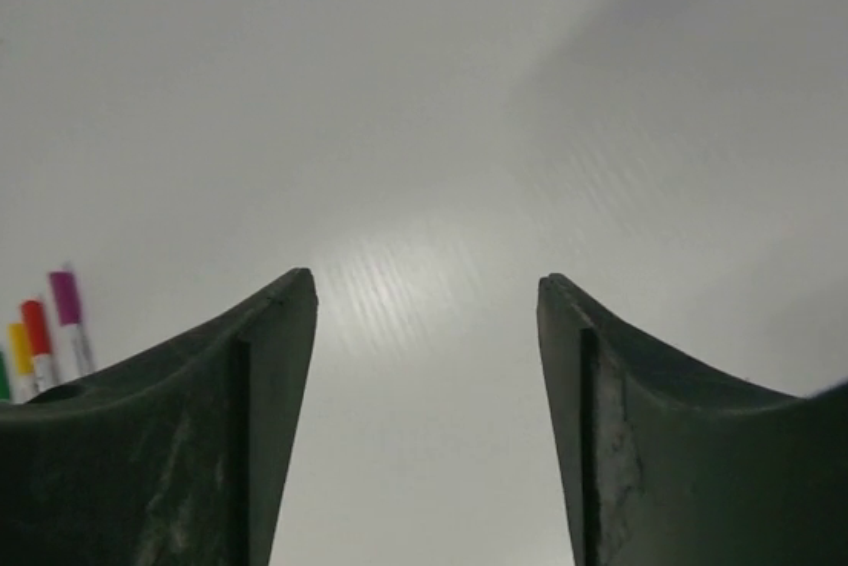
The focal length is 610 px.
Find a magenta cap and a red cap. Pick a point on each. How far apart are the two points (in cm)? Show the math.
Magenta cap: at (62, 281), depth ≈ 41.6 cm
Red cap: at (34, 319), depth ≈ 43.2 cm
Gap across the image ≈ 4.3 cm
Depth gap = 43.2 − 41.6 = 1.6 cm
Total distance = √(gap across the image² + depth gap²) = √(4.3² + 1.6²) = 4.6 cm
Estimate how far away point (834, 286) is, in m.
0.202
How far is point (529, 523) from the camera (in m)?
0.249
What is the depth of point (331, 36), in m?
0.317
